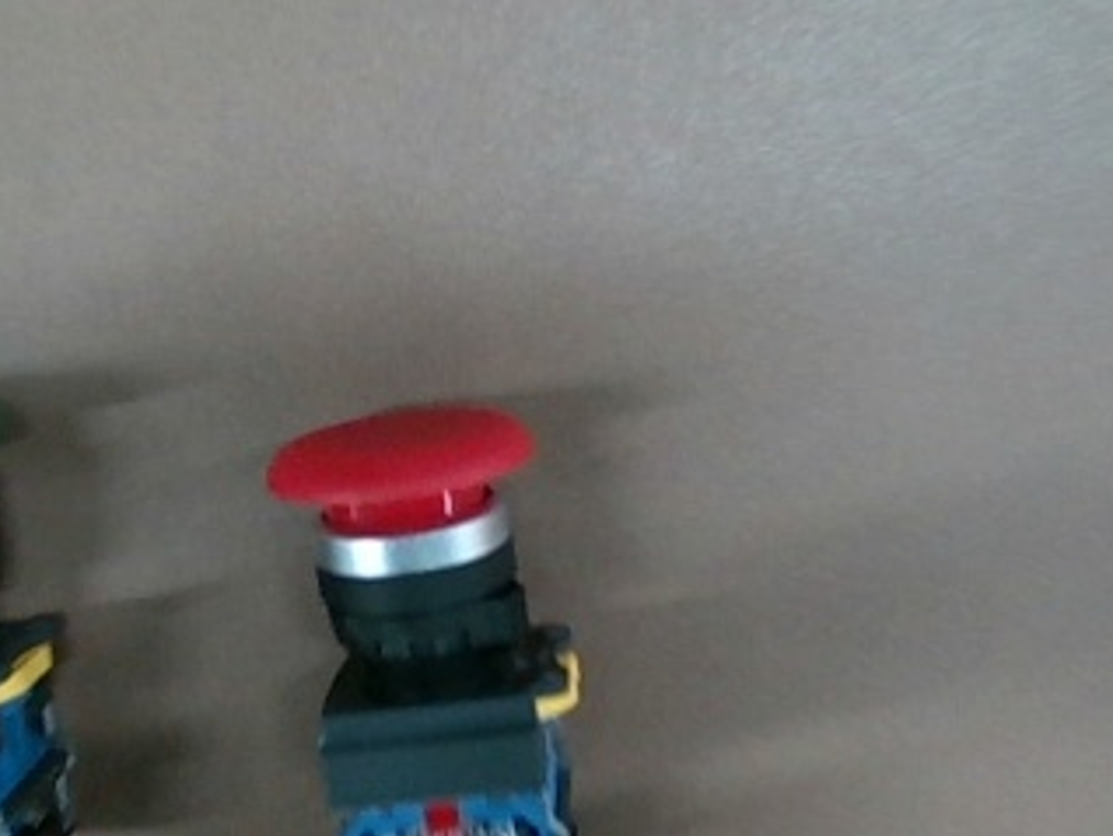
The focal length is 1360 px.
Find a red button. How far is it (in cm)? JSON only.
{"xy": [411, 466], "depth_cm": 19.4}
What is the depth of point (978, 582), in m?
0.224
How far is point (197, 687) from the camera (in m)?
0.231
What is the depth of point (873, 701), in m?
0.229
